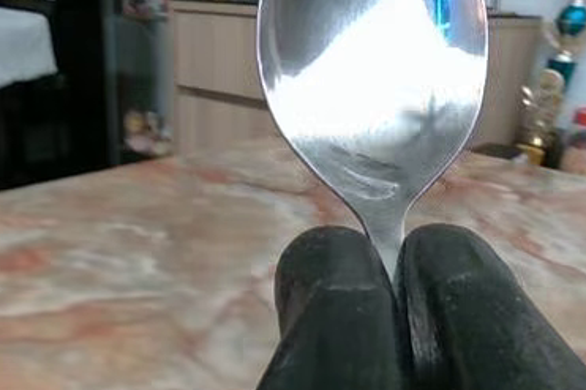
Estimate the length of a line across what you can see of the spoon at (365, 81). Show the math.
Physical size ≈ 3.9 cm
Edges: (262, 81), (484, 81)
Apparent size = 484 - 262 = 222 px
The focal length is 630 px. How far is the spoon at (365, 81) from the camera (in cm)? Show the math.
Depth = focal length · physical size / apparent size = 630 · 3.9 / 222 = 11.1 cm
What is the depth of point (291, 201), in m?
0.63
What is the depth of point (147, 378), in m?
0.34
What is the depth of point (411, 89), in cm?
11.1
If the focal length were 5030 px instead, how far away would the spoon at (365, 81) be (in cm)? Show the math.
Depth = focal length · physical size / apparent size = 5030 · 3.9 / 222 = 88.4 cm
